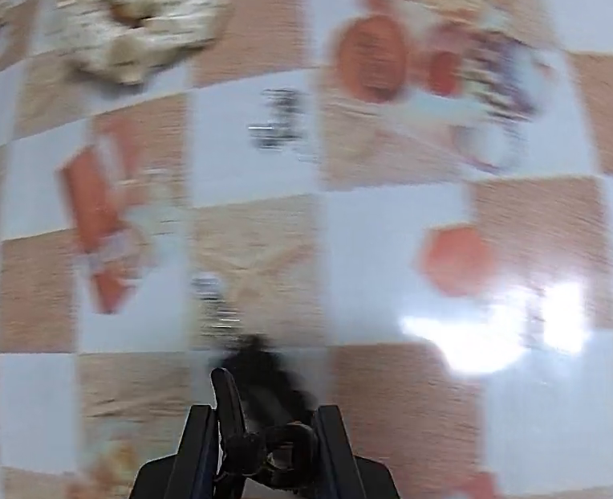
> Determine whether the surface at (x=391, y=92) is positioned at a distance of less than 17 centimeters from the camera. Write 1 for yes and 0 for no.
0
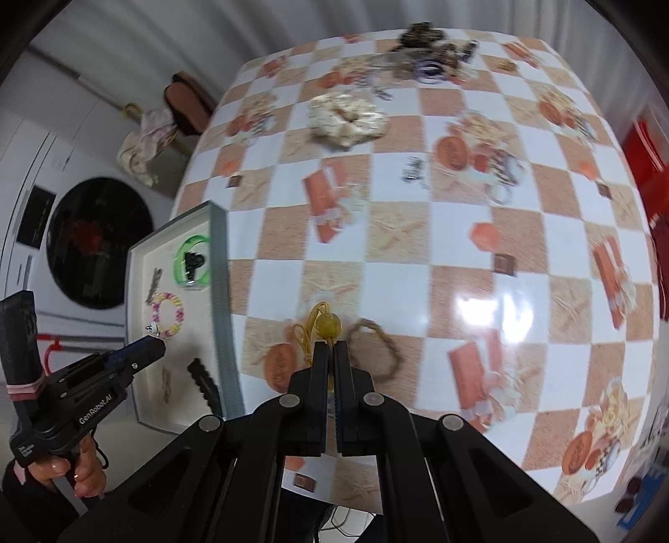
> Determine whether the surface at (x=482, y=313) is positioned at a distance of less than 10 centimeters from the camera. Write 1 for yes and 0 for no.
0
